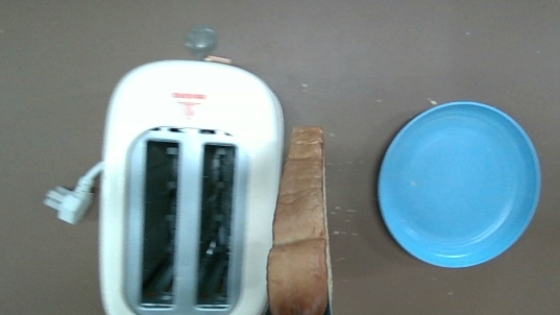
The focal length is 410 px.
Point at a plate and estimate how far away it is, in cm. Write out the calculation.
Position in the image: (460, 169)
Endpoints: (451, 103), (467, 265)
Span in pixels = sqrt((467 - 451)**2 + (265 - 103)**2) = 163 px
Physical span ~ 19.7 cm
Depth = focal length * physical span / span in pixels = 410 * 19.7 / 163 = 49.6 cm
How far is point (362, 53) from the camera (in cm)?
47.0
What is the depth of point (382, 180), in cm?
46.4
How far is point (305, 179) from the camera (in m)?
0.173
